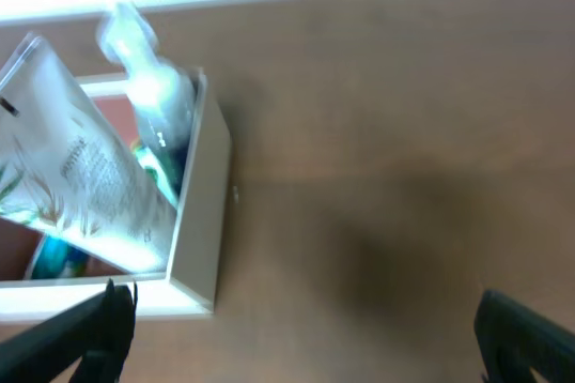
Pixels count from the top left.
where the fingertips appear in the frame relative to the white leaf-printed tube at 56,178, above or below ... Below.
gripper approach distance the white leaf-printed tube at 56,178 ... 7 cm.
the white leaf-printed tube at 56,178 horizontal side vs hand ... Left.
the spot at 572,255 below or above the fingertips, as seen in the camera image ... Above.
